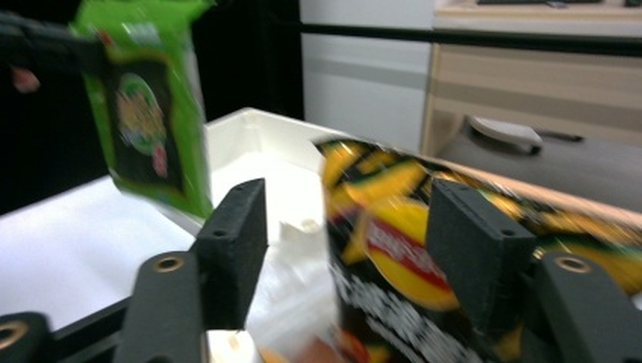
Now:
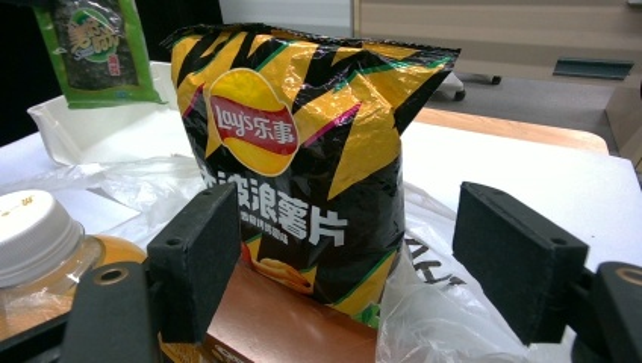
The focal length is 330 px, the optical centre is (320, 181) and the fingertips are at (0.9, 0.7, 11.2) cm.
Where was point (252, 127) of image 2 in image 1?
[412, 256]
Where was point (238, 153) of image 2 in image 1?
[385, 270]
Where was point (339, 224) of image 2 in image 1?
out of view
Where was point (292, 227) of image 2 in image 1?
[439, 362]
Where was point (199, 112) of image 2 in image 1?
[349, 222]
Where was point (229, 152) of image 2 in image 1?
[374, 266]
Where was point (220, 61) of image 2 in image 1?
[388, 186]
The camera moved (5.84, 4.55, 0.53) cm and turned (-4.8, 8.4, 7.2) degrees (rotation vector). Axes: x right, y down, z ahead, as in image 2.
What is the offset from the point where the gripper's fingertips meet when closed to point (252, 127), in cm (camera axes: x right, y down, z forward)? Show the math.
In image 1: (412, 256)
Lens distortion: small
With the camera's turn undone = (412, 256) rotated by (4.8, -8.4, -7.2) degrees = (367, 217)
Parallax in x = 367 - 252 = 115 px
Pixels from centre = 367 - 320 = 47 px
Depth = (focal length * move right - pixels from centre * move ahead) / parallax = (330 * 5.84 - 47 * 0.53) / 115 = (1927.2 - 24.91) / 115 = 1902.29 / 115 = 16.5 cm
Right of the camera = (x - centre x) * depth / focal length = (252 - 320) * 16.5 / 330 = -3.4 cm
Down from the camera = (y - centre y) * depth / focal length = (127 - 181) * 16.5 / 330 = -2.7 cm
From the fingertips = (right, down, depth) - fingertips = (-3.4, -2.7, 16.5) - (0.9, 0.7, 11.2) = (-4.3, -3.4, 5.3) cm
Between the fingers? no
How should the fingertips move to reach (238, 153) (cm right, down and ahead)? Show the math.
In image 1: (385, 270)
Lens distortion: small
With the camera's turn undone = (385, 270) rotated by (4.8, -8.4, -7.2) degrees = (344, 234)
Parallax in x = 344 - 238 = 106 px
Pixels from centre = 344 - 320 = 24 px
Depth = (focal length * move right - pixels from centre * move ahead) / parallax = (330 * 5.84 - 24 * 0.53) / 106 = (1927.2 - 12.72) / 106 = 1914.48 / 106 = 18.1 cm
Right of the camera = (x - centre x) * depth / focal length = (238 - 320) * 18.1 / 330 = -4.5 cm
Down from the camera = (y - centre y) * depth / focal length = (153 - 181) * 18.1 / 330 = -1.5 cm
From the fingertips = (right, down, depth) - fingertips = (-4.5, -1.5, 18.1) - (0.9, 0.7, 11.2) = (-5.4, -2.2, 6.9) cm
Between the fingers? no
